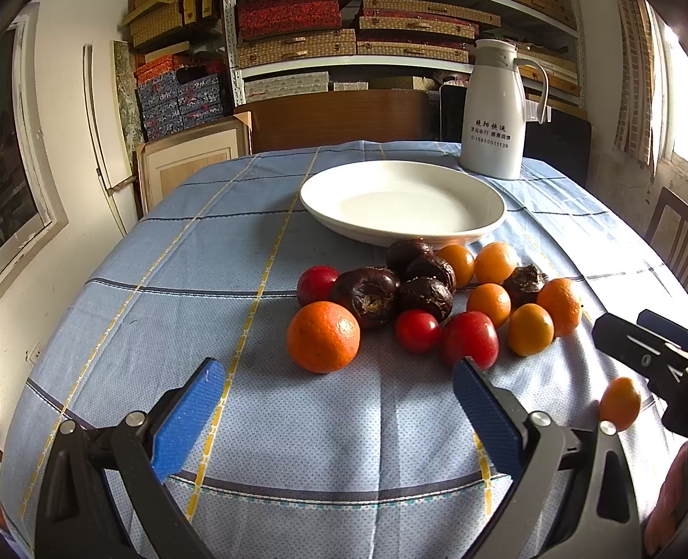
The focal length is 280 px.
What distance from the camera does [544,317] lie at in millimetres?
156

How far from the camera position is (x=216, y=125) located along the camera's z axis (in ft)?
3.474

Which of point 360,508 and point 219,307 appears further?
point 219,307

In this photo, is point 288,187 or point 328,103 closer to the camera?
point 288,187

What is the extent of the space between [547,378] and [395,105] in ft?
4.183

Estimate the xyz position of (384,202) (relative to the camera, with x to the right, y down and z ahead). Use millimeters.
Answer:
(55, -104, 366)

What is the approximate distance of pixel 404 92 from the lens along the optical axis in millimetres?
1047

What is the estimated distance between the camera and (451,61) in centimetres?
93.8

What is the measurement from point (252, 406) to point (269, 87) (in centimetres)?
135.3

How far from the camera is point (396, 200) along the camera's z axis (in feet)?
1.223

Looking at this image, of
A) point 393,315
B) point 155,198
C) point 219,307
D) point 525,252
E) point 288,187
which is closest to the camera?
point 393,315

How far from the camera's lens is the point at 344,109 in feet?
3.601

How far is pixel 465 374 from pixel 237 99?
55.50 inches

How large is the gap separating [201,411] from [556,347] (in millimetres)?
241

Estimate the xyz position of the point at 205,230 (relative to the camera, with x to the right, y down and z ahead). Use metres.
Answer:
(-0.191, -0.068, 0.349)

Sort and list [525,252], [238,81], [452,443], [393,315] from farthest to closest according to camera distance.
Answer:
[238,81] > [525,252] > [393,315] > [452,443]

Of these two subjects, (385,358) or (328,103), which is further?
(328,103)

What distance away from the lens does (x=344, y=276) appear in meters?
0.194

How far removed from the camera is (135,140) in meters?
1.056

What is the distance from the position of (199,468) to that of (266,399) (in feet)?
0.213

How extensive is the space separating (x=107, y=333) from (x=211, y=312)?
124 mm

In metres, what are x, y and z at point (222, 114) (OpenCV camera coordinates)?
(-0.603, -0.830, 1.122)

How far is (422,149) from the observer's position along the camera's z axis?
0.627m
